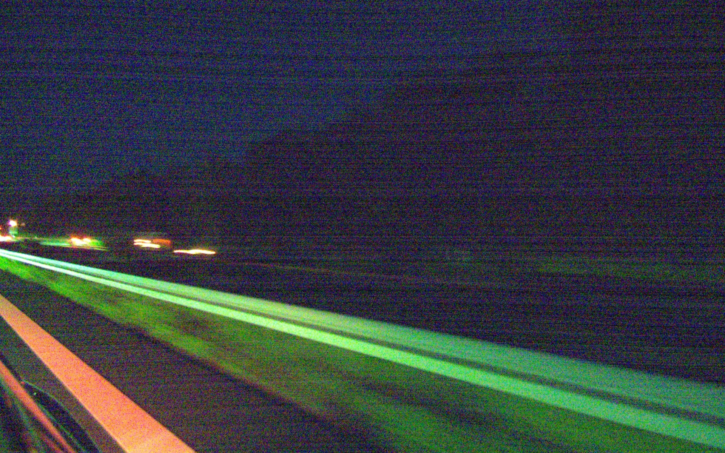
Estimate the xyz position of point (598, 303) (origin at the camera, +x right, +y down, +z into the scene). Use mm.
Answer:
(2604, 821, 4062)

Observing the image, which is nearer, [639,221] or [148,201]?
[639,221]

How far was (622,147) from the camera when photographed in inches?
820

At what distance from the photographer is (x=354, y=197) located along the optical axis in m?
34.8

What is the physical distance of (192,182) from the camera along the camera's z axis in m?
55.7

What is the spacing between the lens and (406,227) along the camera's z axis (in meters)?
31.0

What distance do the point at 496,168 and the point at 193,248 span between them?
20.7 meters

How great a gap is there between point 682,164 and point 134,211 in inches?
3117

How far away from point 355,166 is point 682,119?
22.3m

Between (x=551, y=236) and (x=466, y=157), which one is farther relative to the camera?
(x=466, y=157)

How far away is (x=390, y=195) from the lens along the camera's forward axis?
3290cm

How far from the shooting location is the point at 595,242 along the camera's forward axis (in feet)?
70.5

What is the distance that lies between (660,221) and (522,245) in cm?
716

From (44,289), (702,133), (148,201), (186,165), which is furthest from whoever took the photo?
(148,201)

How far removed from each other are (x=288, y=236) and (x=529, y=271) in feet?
86.9

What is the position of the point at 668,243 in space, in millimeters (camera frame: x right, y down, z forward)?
(16224, 908, 19584)

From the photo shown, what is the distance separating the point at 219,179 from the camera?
55.9 meters

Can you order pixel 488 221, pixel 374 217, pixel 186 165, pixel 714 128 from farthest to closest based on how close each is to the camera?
pixel 186 165 > pixel 374 217 > pixel 488 221 > pixel 714 128

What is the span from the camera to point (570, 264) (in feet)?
64.4

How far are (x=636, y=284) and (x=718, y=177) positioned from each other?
438 inches

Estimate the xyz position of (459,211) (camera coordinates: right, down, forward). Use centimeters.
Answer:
(764, -100, 2798)

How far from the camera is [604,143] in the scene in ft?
73.2

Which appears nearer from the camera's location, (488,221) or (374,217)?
(488,221)
